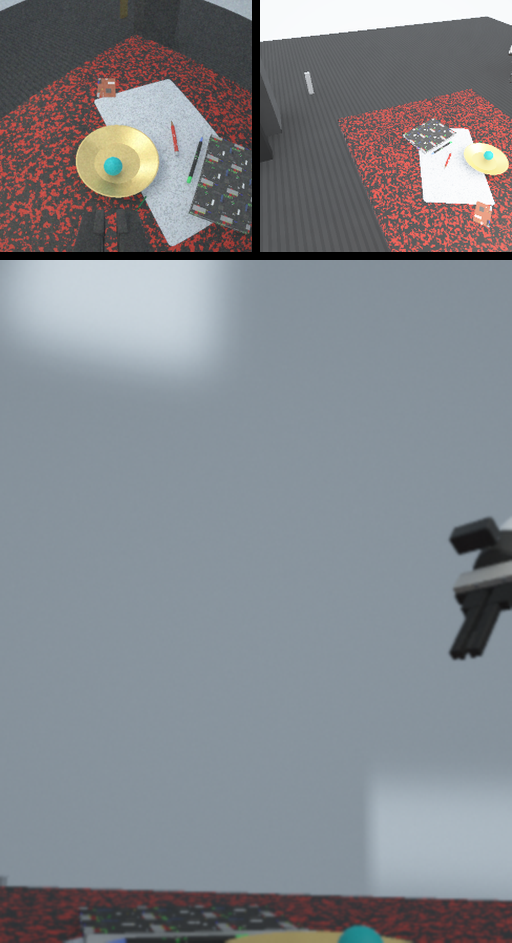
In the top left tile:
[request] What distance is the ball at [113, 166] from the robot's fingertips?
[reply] The fingertips are 298 mm from the ball at [113, 166].
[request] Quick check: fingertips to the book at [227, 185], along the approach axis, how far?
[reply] About 287 mm.
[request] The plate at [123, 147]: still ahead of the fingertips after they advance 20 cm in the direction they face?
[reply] yes
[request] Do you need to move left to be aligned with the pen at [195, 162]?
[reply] no
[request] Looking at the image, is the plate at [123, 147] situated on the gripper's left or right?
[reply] Right, I think.
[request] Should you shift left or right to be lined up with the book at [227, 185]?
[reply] Right, that's it.
